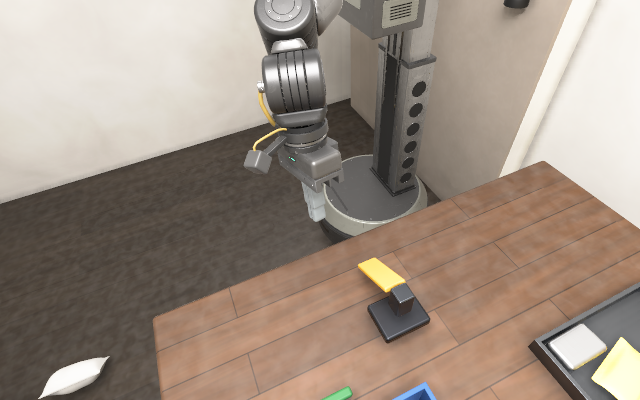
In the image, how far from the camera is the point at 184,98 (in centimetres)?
225.4

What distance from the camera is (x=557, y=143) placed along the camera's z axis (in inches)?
52.92

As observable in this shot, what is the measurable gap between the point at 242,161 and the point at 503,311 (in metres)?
1.914

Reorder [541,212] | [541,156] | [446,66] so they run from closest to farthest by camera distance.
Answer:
[541,212] → [541,156] → [446,66]

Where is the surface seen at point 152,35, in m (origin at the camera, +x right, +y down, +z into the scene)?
(-0.927, -0.910, 1.952)

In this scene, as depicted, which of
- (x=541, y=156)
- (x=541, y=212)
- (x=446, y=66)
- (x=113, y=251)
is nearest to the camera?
(x=541, y=212)

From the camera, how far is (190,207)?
2.085 meters

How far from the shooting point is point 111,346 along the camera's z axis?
1.543m

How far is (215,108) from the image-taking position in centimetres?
238.4

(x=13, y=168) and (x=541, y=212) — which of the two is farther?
(x=13, y=168)

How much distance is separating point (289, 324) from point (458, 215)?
1.619 feet

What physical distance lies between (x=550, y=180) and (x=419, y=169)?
1150 mm

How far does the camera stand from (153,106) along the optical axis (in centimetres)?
220.9

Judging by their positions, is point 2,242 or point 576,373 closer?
point 576,373

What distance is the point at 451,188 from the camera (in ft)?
6.093

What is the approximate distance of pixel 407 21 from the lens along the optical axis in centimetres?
102.0

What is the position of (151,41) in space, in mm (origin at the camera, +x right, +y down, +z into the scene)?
(-941, -885, 1969)

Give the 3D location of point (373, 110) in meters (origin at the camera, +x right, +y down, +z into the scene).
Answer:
(0.361, -0.605, 2.383)

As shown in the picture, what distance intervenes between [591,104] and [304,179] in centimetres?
119.2

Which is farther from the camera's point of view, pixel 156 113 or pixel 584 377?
pixel 156 113

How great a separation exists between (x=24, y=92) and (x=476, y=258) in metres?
2.329

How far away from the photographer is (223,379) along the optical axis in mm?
662

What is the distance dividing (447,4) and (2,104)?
7.470 ft
